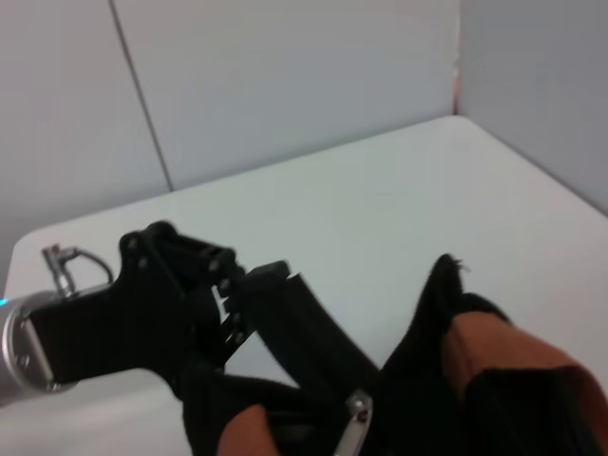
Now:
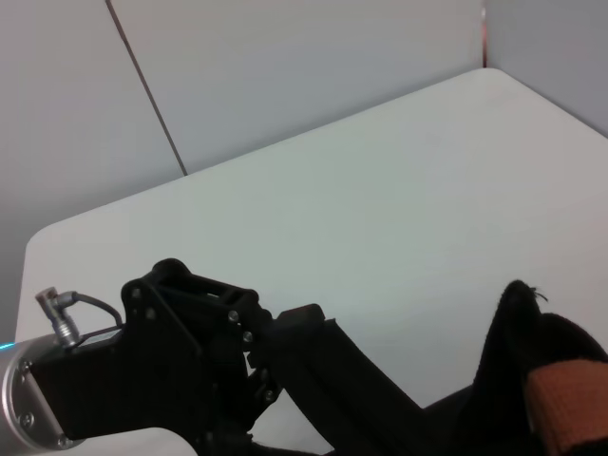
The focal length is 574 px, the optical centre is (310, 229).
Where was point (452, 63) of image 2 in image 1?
[426, 109]
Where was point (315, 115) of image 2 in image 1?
[298, 146]
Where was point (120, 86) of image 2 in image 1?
[118, 104]
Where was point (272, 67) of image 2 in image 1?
[260, 99]
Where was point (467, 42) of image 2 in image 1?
[440, 91]
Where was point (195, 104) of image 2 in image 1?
[186, 126]
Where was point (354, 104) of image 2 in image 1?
[334, 138]
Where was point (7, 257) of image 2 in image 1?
out of view
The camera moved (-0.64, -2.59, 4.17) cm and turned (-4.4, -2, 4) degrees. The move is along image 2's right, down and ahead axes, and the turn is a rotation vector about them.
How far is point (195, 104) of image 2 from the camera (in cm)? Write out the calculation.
In image 1: (186, 126)
Lens distortion: small
With the camera's turn undone = (186, 126) rotated by (4.4, 2, -4) degrees = (197, 89)
Disparity in y = 89 − 104 = -15 px
Pixels from centre = 89 − 229 = -140 px
Depth = (focal length × move down − pixels from centre × move ahead) ÷ disparity = (574 × (-2.59) − (-140) × 4.17) ÷ (-15) = (-1486.66 − (-583.8)) ÷ (-15) = -902.86 ÷ (-15) = 60.2 cm
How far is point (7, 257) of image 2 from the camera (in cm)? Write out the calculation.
In image 1: out of view, so can't triangulate
Depth by eye ≈ 64.9 cm
